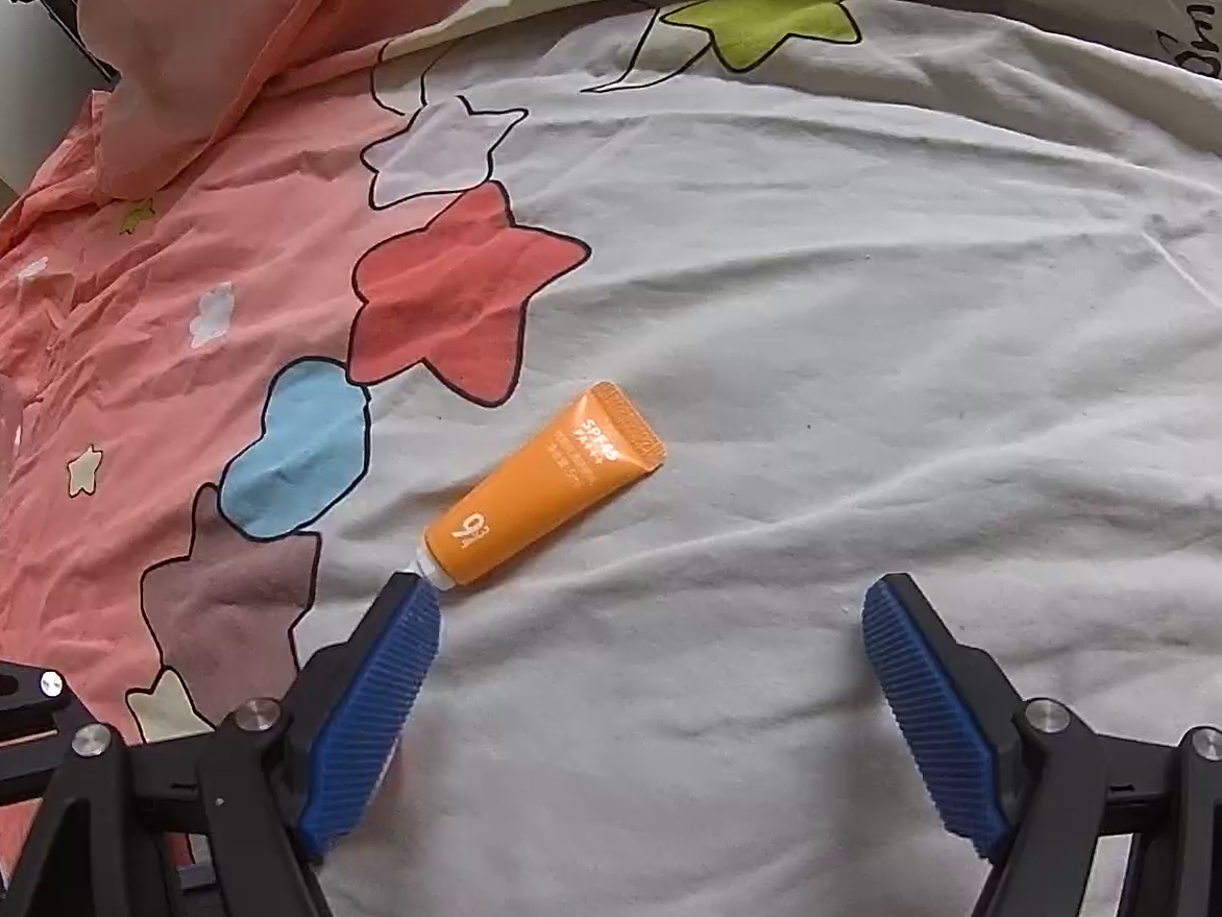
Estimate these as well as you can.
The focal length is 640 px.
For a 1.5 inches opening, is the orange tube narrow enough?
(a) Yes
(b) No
(a) Yes

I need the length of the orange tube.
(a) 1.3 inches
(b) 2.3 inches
(b) 2.3 inches

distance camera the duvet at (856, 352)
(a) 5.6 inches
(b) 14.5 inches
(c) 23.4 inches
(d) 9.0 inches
(a) 5.6 inches

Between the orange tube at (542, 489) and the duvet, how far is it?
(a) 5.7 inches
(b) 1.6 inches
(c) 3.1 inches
(c) 3.1 inches

